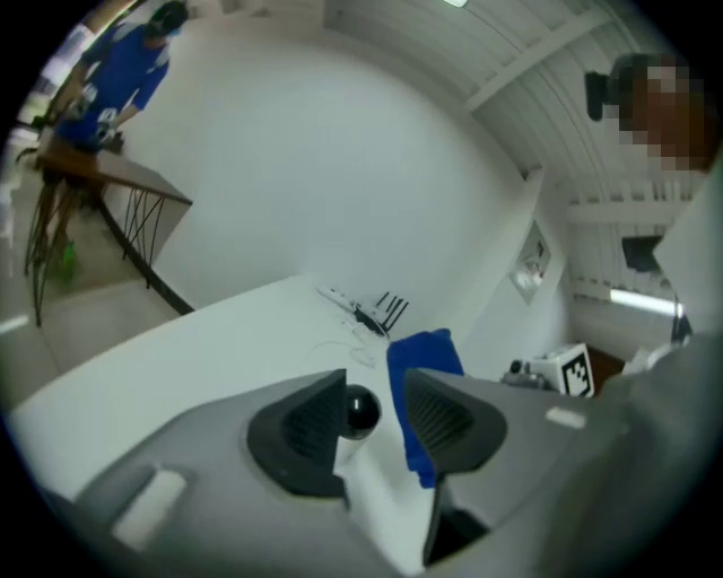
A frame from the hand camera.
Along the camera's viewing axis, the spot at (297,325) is 44.7 centimetres out.
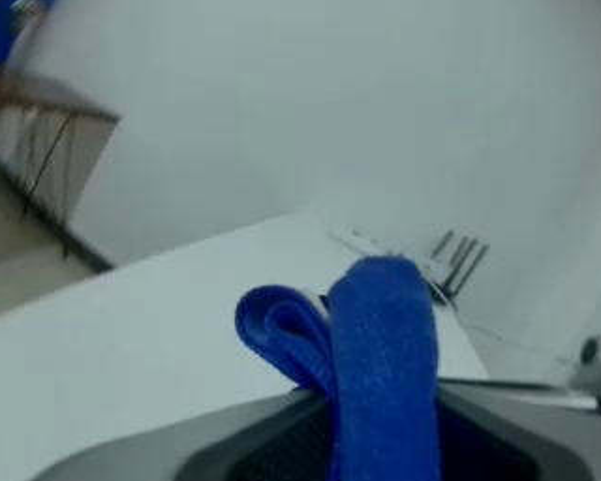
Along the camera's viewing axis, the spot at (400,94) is 88.5 centimetres out.
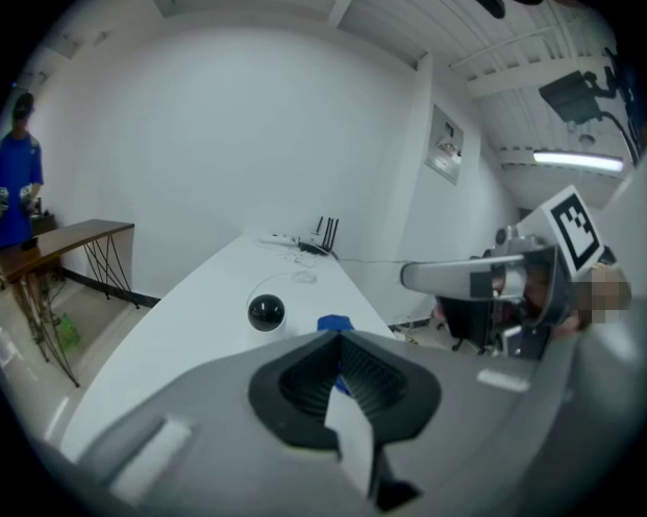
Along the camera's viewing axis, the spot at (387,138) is 99.2 centimetres out.
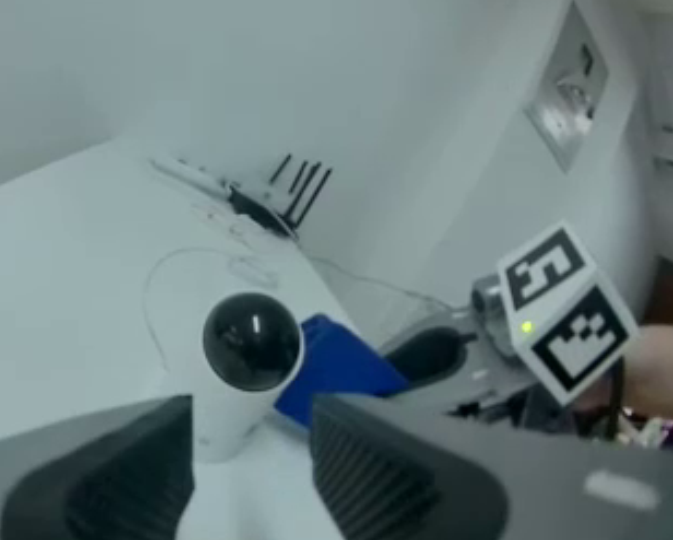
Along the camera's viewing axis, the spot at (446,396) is 22.2 centimetres out.
